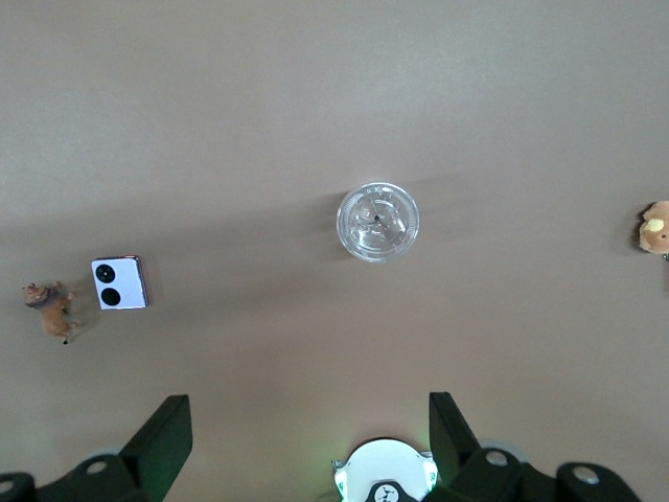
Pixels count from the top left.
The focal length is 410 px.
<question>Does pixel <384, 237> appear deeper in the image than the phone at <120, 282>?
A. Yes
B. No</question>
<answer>B. No</answer>
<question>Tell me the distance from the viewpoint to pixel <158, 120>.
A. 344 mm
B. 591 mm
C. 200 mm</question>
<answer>B. 591 mm</answer>
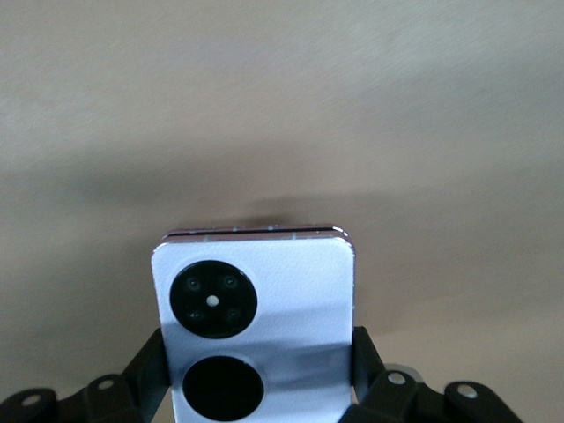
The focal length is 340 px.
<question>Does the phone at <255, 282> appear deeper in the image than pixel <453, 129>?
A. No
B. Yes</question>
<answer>A. No</answer>
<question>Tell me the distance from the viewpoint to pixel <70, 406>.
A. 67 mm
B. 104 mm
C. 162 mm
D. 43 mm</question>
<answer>B. 104 mm</answer>
